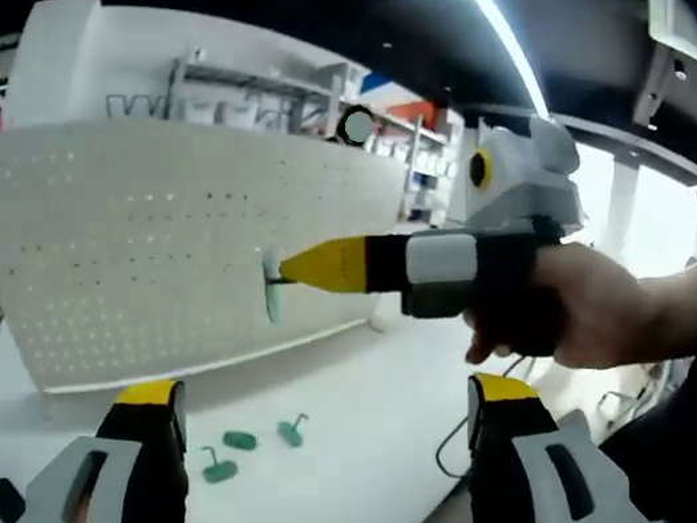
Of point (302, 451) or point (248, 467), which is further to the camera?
point (302, 451)

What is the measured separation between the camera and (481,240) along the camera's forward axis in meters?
0.116

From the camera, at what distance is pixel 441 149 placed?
169.12 inches

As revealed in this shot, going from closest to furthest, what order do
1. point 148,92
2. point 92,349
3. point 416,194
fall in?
1. point 92,349
2. point 148,92
3. point 416,194

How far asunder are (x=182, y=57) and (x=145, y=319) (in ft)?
7.142

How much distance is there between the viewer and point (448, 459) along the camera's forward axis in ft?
1.026

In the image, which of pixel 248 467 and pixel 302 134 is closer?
pixel 248 467

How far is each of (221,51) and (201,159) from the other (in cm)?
282.6

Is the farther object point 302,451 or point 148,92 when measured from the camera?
point 148,92

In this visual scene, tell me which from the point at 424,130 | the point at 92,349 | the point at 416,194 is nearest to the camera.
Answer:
the point at 92,349

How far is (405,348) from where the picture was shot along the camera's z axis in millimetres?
577

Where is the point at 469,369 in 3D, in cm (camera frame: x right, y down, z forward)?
(25.6, 22.7, 52.5)

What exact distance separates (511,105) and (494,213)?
5194mm

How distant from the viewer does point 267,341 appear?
1.549 ft

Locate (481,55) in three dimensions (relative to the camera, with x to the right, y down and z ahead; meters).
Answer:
(1.724, -2.493, 2.513)

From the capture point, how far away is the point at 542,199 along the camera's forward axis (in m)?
0.124

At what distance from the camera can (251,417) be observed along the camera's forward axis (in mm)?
338

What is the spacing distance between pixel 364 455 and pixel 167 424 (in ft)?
1.094

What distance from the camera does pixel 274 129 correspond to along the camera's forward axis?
279.8cm

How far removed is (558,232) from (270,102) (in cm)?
316.7

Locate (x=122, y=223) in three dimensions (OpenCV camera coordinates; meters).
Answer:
(-0.259, -0.041, 0.248)

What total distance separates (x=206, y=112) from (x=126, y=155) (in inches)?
78.77

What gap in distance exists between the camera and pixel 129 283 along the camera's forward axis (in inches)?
10.81
